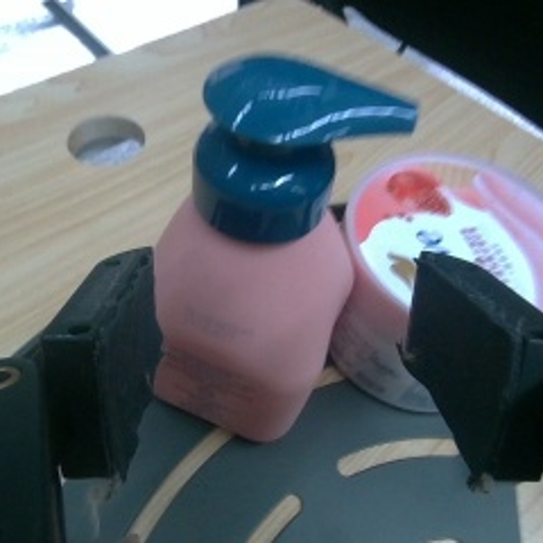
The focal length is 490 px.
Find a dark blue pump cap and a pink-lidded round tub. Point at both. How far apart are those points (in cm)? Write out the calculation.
Dark blue pump cap: pixel (283, 107), depth: about 11.2 cm
Pink-lidded round tub: pixel (437, 202), depth: about 20.4 cm
Difference across the image: about 7.3 cm
Depth difference = 20.4 - 11.2 = 9.2 cm
Straight-line distance = sqrt(difference across the image^2 + depth difference^2) = sqrt(7.3^2 + 9.2^2) = 11.7 cm
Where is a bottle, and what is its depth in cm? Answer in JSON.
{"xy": [252, 254], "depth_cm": 13.4}
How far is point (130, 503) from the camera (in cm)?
19.3
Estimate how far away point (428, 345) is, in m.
0.096
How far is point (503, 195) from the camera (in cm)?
20.9
